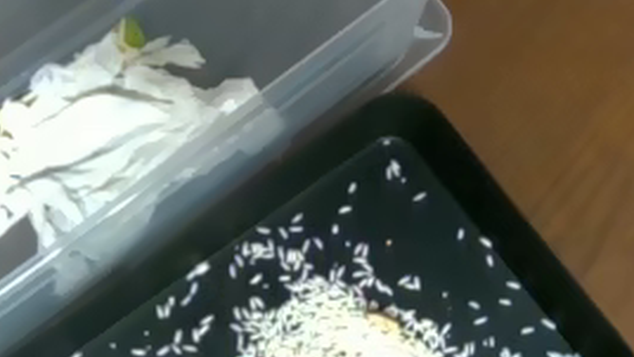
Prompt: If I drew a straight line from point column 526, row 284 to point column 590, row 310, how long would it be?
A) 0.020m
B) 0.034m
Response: B

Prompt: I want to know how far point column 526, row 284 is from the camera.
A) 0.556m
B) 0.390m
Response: B

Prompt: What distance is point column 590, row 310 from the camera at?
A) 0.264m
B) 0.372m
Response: B

